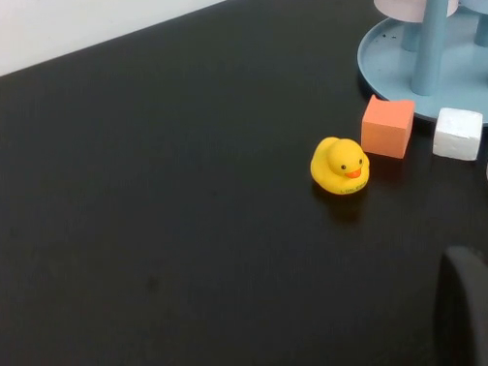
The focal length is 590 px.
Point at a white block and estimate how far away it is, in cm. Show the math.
Location: (458, 126)
Edges: (453, 158), (462, 110)
Size in pixels = sqrt((462 - 453)**2 + (158 - 110)**2) = 49 px
Physical size ~ 4.2 cm
Distance = focal length * physical size / size in pixels = 590 * 4.2 / 49 = 50.6 cm
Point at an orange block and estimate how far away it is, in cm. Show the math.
Location: (387, 119)
Edges: (382, 155), (390, 101)
Size in pixels = sqrt((390 - 382)**2 + (155 - 101)**2) = 55 px
Physical size ~ 4.6 cm
Distance = focal length * physical size / size in pixels = 590 * 4.6 / 55 = 49.3 cm
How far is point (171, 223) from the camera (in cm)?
45.6
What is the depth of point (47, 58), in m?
0.66
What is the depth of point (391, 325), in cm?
38.1
